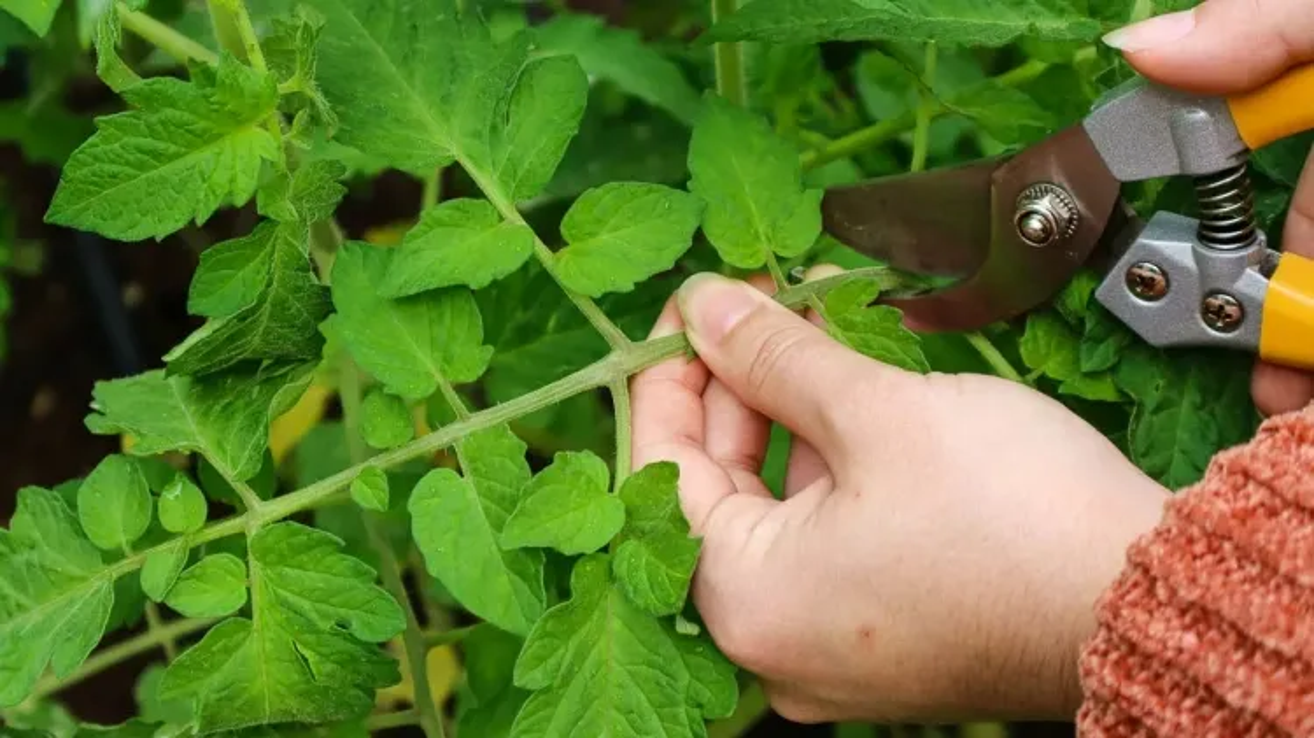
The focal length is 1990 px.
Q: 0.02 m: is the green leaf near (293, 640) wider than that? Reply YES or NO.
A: YES
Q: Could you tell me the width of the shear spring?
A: 0.011 m
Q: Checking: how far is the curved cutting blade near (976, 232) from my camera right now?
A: 0.430 m
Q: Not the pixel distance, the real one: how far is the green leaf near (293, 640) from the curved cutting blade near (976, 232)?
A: 0.168 m
